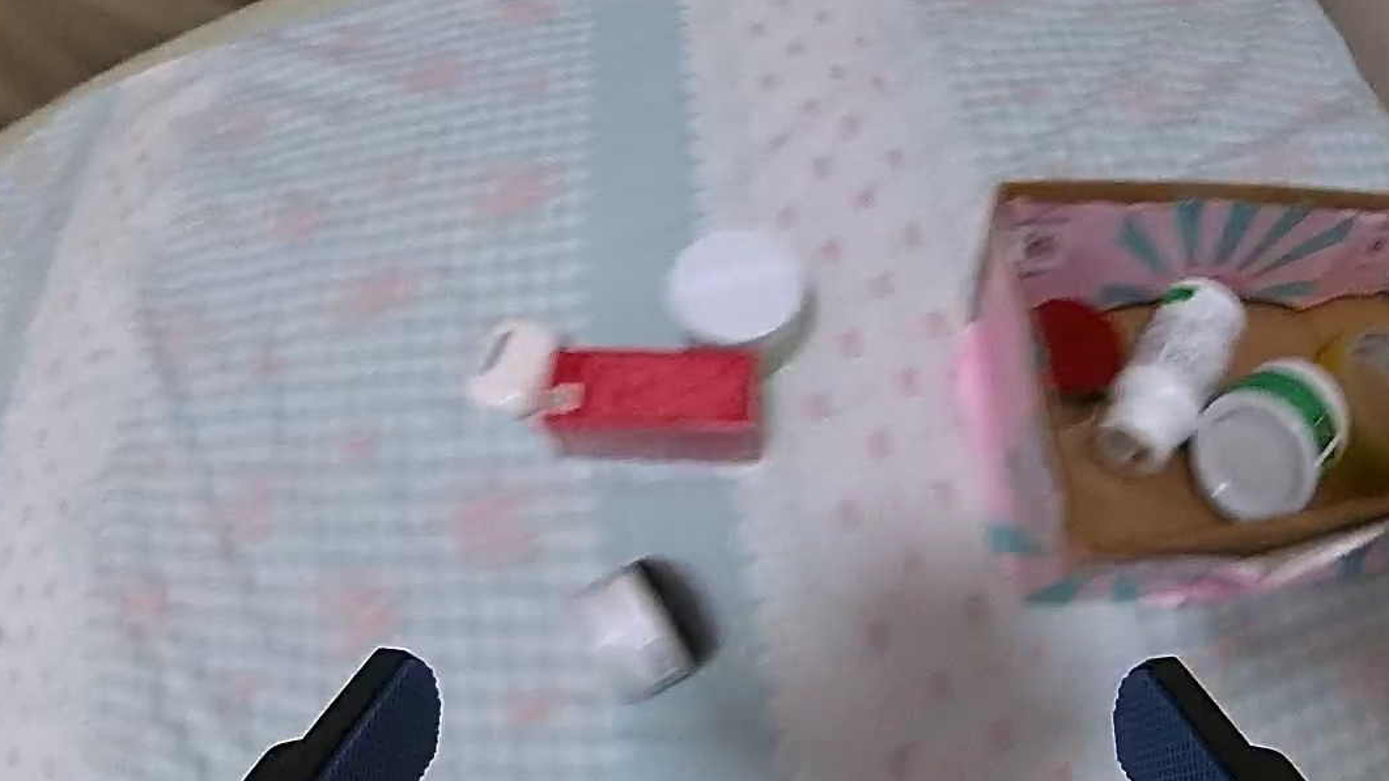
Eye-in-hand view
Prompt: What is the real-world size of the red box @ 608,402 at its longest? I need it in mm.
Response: It comes to about 102 millimeters.

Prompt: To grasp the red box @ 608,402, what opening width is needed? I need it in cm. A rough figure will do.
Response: My estimate is 5 centimeters.

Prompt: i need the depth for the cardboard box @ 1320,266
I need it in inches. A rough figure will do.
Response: That's 14 inches.

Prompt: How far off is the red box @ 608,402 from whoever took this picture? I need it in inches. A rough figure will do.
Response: About 14 inches.

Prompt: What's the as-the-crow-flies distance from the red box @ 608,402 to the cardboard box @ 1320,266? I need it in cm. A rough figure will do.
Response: Just about 39 centimeters.

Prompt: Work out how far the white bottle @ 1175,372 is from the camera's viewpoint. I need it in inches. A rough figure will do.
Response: Somewhere near 14 inches.

